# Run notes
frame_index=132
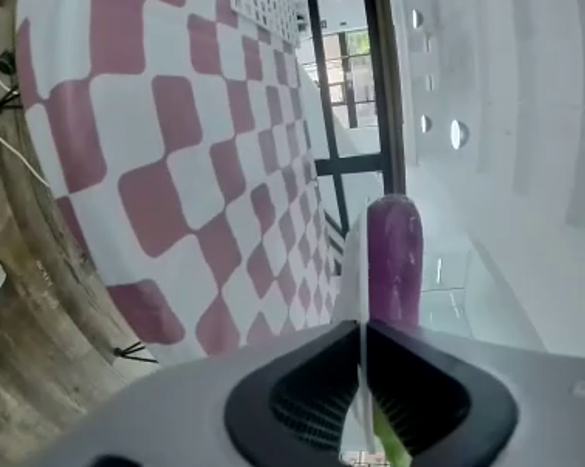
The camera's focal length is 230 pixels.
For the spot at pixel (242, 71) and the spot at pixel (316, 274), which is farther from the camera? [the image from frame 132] spot at pixel (316, 274)
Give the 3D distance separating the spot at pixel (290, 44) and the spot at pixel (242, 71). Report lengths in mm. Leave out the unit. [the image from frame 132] 314
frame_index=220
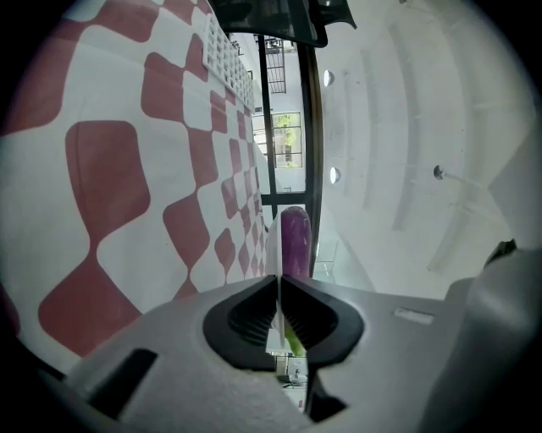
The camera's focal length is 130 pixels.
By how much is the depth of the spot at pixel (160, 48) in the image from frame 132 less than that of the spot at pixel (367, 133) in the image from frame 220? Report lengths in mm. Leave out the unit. 2876
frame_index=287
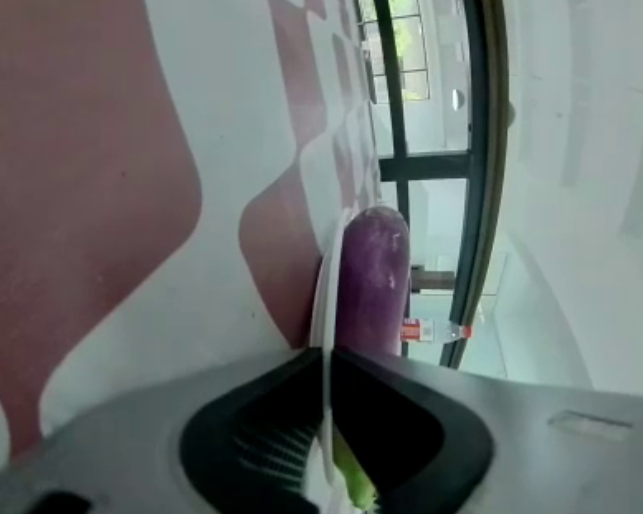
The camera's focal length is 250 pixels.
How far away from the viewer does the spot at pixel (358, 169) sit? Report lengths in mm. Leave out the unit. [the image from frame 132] 807
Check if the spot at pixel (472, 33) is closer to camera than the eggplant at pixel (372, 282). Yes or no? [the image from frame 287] no
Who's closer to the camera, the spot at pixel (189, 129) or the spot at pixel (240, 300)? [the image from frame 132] spot at pixel (189, 129)
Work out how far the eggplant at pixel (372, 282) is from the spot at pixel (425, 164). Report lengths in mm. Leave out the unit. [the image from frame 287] 542
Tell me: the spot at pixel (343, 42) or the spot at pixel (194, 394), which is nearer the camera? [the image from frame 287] spot at pixel (194, 394)
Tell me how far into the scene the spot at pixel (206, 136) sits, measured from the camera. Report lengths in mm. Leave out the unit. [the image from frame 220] 185
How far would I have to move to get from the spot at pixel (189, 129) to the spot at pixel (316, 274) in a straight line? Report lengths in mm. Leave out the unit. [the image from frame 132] 559
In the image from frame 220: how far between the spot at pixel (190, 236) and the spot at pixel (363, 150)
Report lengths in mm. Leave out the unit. 4912
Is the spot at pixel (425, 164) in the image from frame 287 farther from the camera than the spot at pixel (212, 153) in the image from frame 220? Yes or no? yes
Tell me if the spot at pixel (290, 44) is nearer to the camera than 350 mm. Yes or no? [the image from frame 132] no
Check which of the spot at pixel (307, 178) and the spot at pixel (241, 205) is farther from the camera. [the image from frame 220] spot at pixel (307, 178)
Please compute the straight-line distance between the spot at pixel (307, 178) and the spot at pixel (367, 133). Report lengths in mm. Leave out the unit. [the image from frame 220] 4473
